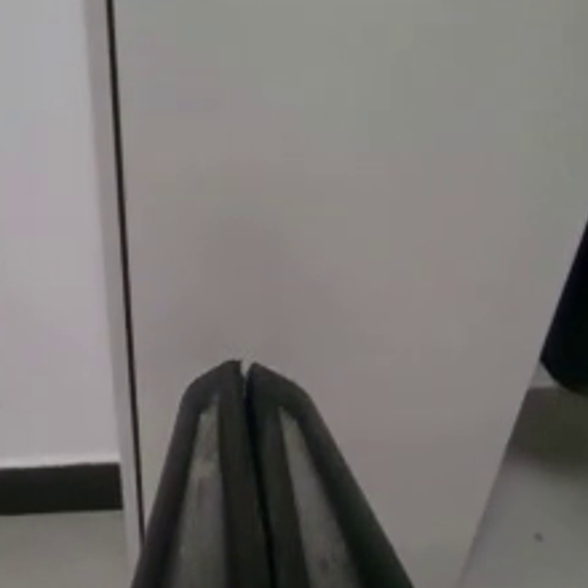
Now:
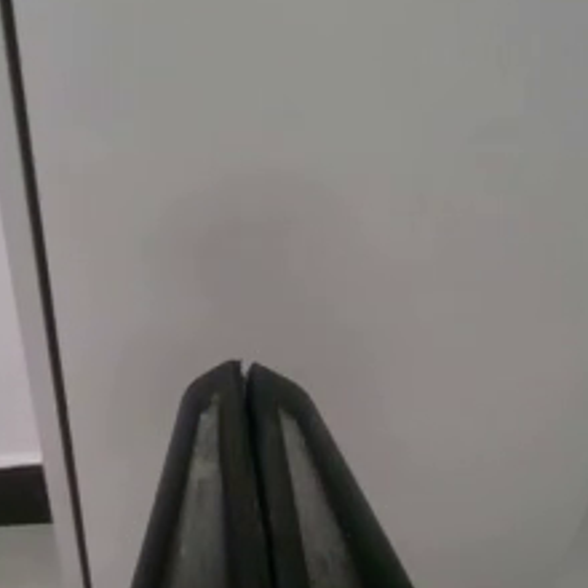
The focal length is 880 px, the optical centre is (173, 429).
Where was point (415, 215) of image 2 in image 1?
[366, 319]
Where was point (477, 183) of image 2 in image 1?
[402, 302]
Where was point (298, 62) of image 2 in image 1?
[298, 243]
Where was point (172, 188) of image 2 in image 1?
[225, 307]
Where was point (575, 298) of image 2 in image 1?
[468, 364]
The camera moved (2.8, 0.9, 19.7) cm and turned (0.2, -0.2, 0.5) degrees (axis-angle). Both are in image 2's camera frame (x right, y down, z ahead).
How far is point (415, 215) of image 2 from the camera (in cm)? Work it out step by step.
Same point in image 1: (366, 319)
Lens distortion: small
With the camera's turn undone = (366, 319) rotated by (-0.2, 0.2, -0.5) degrees = (368, 320)
Shift in y = 320 - 215 = 105 px
Pixels from centre = 320 - 429 = -109 px
Depth = (focal length × move down - pixels from centre × move ahead) / shift = (880 × 0.9 - (-109) × 19.7) / 105 = (792 - (-2147.3)) / 105 = 2939.3 / 105 = 28.0 cm
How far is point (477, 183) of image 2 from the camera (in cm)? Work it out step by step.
Same point in image 1: (402, 302)
Lens distortion: small
With the camera's turn undone = (402, 302) rotated by (-0.2, 0.2, -0.5) degrees = (404, 303)
Shift in y = 303 - 183 = 120 px
Pixels from centre = 303 - 429 = -126 px
Depth = (focal length × move down - pixels from centre × move ahead) / shift = (880 × 0.9 - (-126) × 19.7) / 120 = (792 - (-2482.2)) / 120 = 3274.2 / 120 = 27.3 cm
